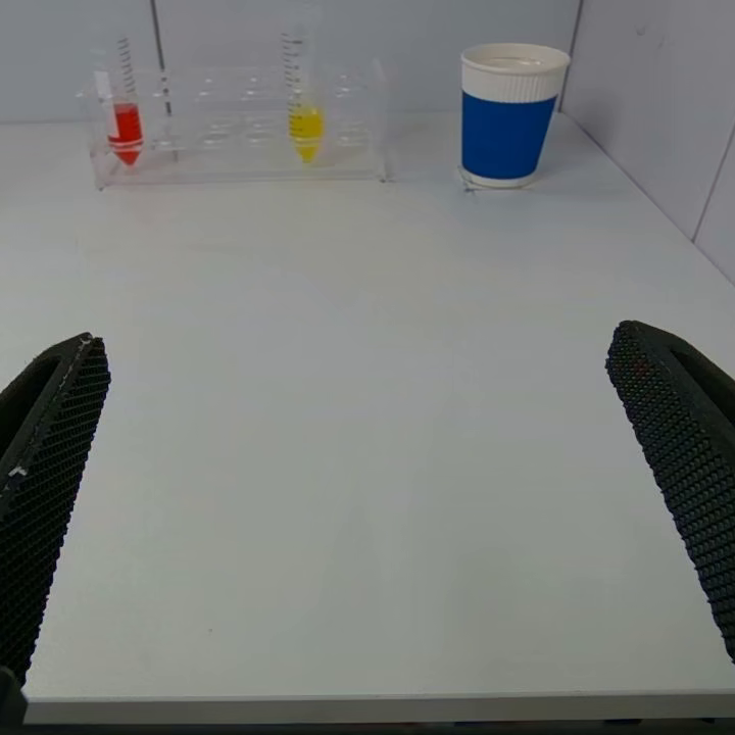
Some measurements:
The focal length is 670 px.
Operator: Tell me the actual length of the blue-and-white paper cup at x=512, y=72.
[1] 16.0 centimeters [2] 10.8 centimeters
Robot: 2
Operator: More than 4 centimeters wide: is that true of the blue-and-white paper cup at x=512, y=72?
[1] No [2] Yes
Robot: 2
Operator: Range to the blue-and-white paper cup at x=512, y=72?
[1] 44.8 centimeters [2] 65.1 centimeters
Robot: 1
